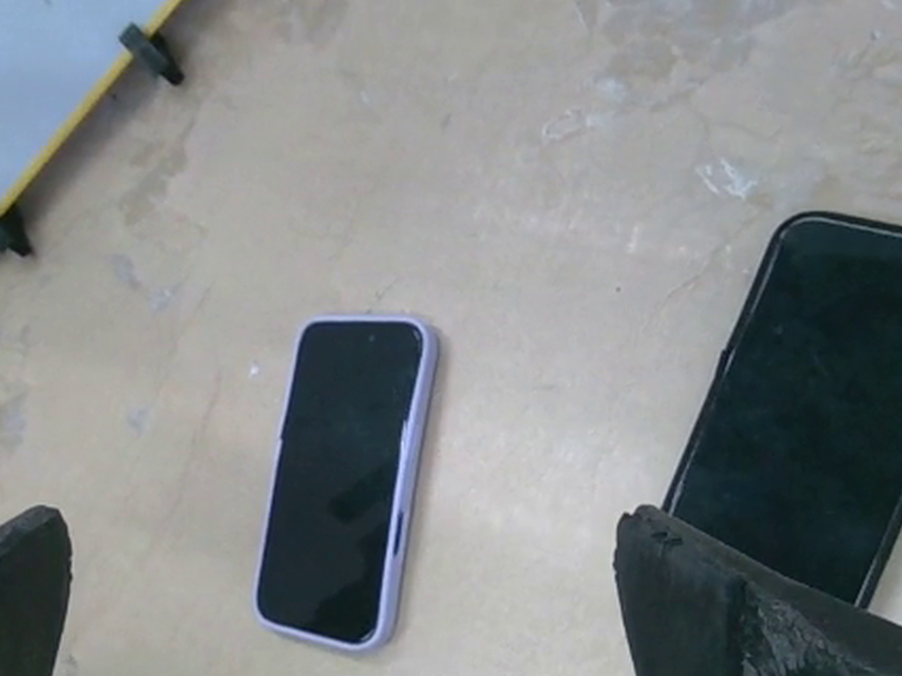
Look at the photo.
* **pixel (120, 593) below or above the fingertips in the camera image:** below
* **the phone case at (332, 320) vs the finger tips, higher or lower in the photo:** higher
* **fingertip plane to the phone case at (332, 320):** 9 in
